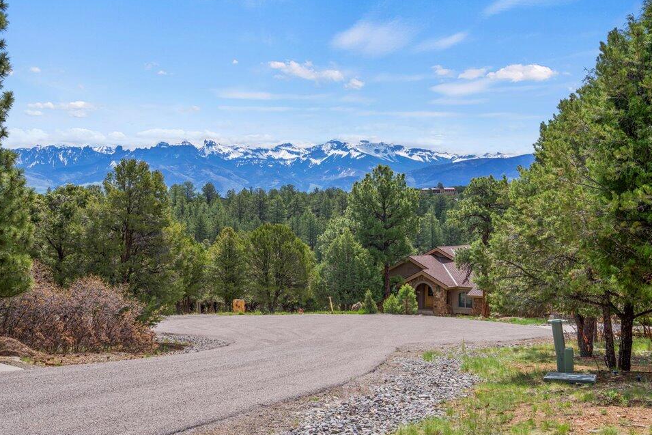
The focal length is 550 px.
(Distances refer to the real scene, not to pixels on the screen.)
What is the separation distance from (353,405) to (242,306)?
32.0 metres

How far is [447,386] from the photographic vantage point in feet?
41.5

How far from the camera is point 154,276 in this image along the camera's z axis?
2249cm

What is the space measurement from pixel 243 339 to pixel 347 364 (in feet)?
20.4

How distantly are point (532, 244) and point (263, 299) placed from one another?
36.6 meters

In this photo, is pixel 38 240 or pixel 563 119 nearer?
pixel 563 119

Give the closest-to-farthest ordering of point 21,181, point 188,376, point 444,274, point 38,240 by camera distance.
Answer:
point 188,376
point 21,181
point 38,240
point 444,274

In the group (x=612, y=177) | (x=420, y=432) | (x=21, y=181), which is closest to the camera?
(x=420, y=432)

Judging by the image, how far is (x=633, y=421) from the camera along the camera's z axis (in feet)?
26.2

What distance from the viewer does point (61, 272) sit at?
28276 mm

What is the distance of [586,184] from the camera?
11.0 metres

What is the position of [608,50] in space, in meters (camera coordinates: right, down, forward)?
(5.31, -3.15, 10.39)

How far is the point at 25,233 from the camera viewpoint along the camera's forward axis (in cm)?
1488

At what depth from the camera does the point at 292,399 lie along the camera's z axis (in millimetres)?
10797

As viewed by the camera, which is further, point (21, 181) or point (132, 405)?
point (21, 181)

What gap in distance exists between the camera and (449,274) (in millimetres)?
52679

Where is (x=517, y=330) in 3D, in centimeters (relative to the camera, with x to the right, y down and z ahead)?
(929, 549, 2688)

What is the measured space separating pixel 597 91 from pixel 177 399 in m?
10.9

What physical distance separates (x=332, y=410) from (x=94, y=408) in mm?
4180

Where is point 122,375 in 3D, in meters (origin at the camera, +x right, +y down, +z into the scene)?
(-4.52, 3.50, 12.03)

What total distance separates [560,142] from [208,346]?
1277 centimetres

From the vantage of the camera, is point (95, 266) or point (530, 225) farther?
point (95, 266)

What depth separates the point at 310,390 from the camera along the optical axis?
456 inches
